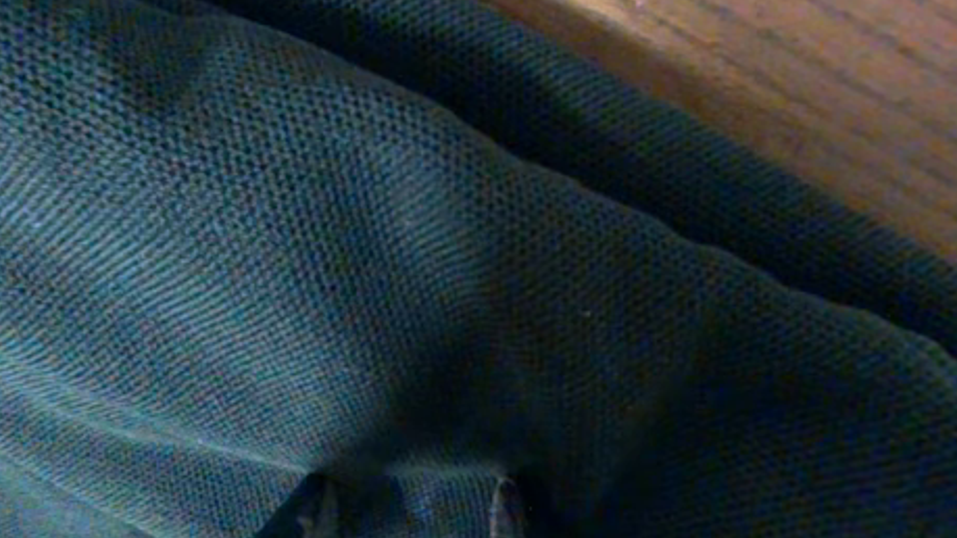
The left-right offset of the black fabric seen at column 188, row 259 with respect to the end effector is 2.6 cm to the left.
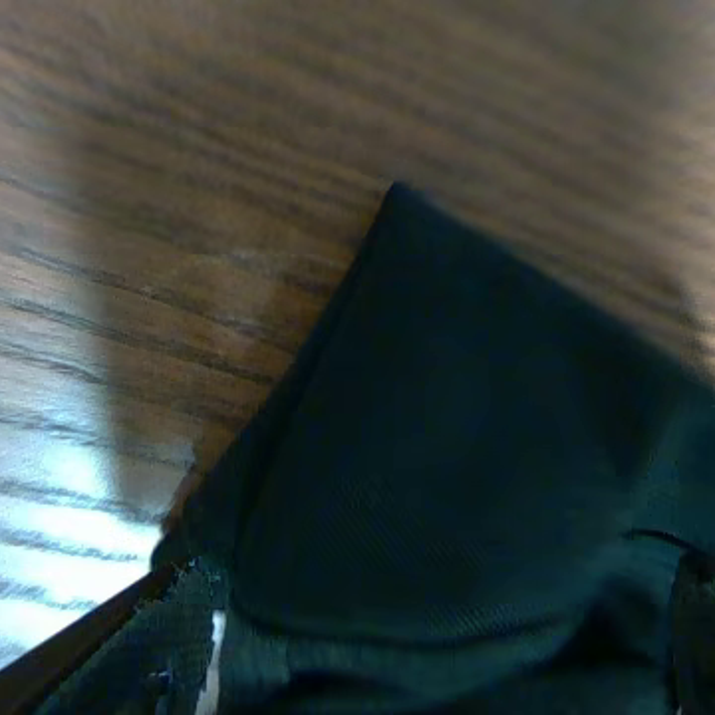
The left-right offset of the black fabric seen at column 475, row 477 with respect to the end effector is 1.0 cm to the right.
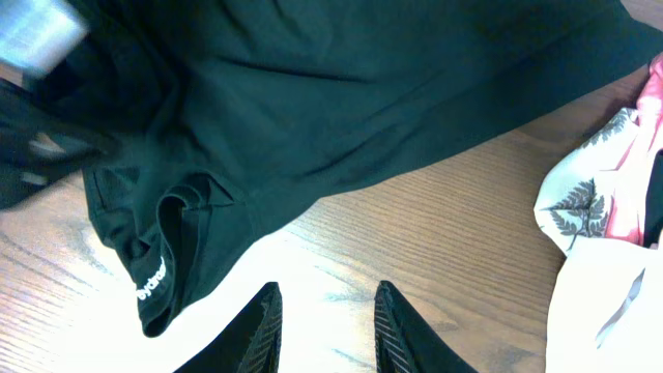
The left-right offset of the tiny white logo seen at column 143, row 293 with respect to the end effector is 16.6 cm to the left.
